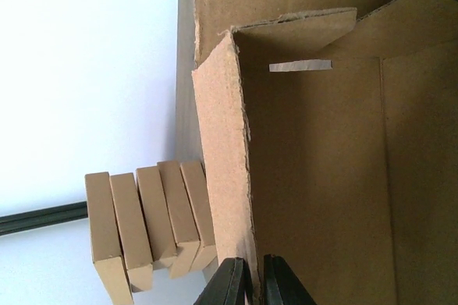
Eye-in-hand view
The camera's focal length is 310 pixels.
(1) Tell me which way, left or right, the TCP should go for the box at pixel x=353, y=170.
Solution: right
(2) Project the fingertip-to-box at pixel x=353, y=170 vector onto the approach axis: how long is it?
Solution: around 6.2 centimeters
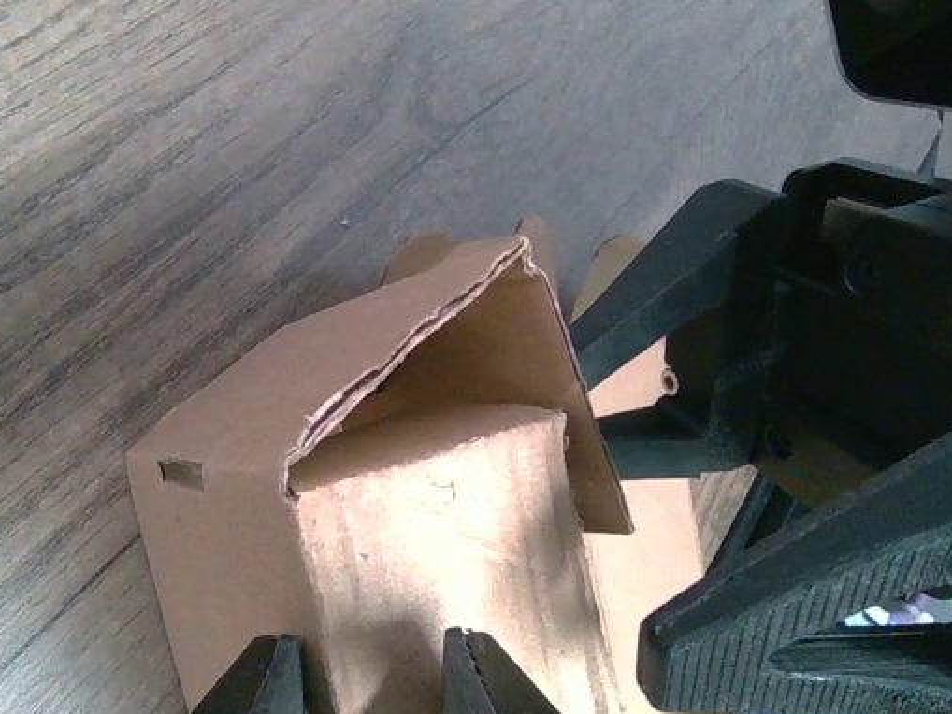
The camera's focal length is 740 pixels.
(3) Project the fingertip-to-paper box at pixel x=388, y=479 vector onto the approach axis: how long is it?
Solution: around 0.9 centimeters
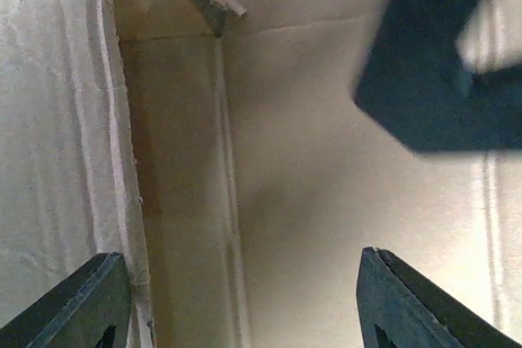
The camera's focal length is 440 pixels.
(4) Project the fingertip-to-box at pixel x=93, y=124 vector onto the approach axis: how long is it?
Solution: around 1.1 centimeters
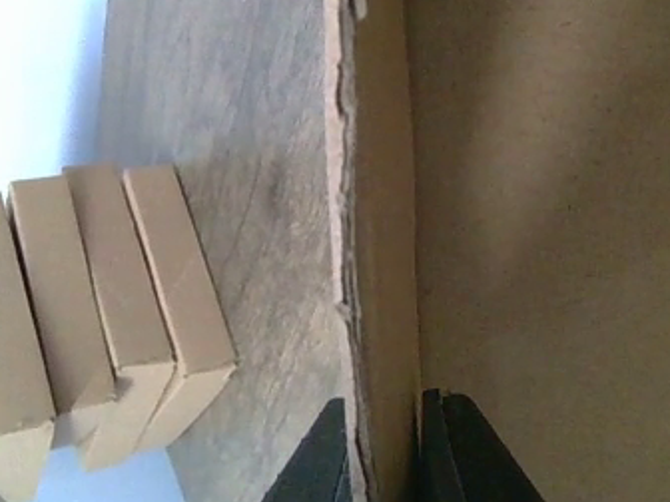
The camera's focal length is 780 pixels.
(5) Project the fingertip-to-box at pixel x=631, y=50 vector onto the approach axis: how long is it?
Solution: around 5.7 centimeters
